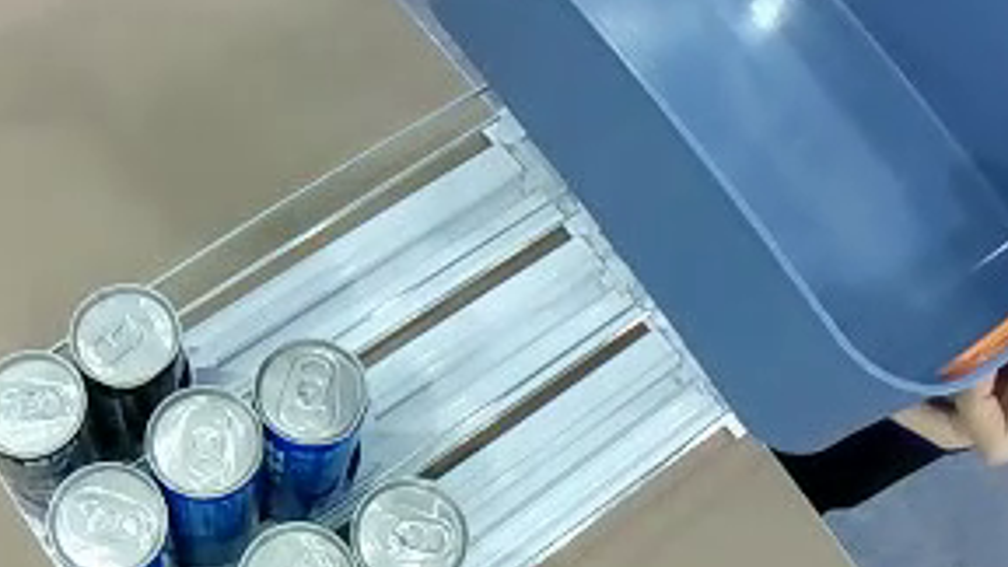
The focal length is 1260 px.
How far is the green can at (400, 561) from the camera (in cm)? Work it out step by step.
Real size ≈ 4.3 cm
Edges: (358, 561), (460, 561)
Size in the image = 460 - 358 = 102 px
Depth = focal length × real size / size in the image = 1260 × 4.3 / 102 = 53.1 cm
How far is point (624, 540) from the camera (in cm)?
68.8
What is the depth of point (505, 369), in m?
0.71
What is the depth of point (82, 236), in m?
0.73
